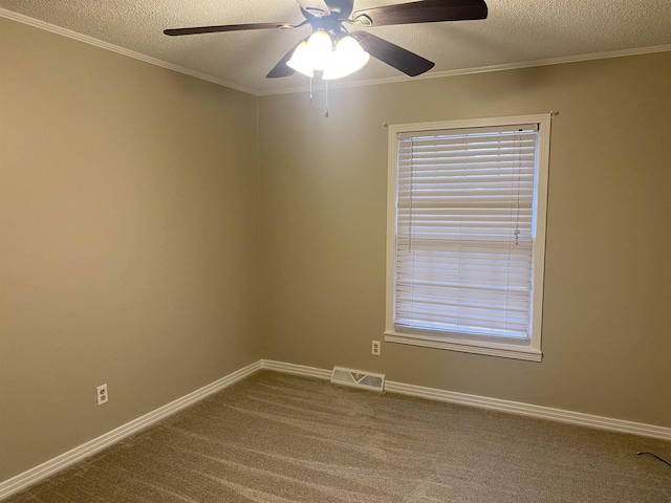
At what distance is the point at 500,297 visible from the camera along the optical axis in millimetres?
3248

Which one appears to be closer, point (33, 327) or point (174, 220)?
point (33, 327)

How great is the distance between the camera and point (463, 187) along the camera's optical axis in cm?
327

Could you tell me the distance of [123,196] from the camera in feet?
9.24

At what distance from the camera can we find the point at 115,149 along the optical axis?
2.75 metres

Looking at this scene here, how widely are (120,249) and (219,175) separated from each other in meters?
1.03

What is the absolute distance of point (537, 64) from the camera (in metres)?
2.98

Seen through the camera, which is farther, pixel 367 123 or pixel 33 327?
pixel 367 123

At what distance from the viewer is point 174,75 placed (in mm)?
3109

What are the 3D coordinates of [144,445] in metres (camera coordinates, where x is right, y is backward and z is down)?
(-1.18, -2.79, 1.20)

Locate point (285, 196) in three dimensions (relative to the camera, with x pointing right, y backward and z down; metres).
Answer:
(-0.43, -3.88, -0.47)

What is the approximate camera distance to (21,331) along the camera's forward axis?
234 centimetres

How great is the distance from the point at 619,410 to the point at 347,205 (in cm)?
236

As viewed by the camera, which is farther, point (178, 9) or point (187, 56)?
point (187, 56)

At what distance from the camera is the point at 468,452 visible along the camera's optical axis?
2.73 m

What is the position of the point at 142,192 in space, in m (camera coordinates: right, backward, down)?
(-1.25, -2.94, -0.38)

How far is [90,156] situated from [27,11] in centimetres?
75

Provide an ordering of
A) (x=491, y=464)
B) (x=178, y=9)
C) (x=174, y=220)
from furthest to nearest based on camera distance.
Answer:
(x=174, y=220)
(x=491, y=464)
(x=178, y=9)

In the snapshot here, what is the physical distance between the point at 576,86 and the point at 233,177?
8.35 ft

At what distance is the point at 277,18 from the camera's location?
232 centimetres

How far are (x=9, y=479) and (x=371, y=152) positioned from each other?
299 centimetres

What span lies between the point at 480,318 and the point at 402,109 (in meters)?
1.65

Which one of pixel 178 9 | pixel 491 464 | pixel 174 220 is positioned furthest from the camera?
pixel 174 220
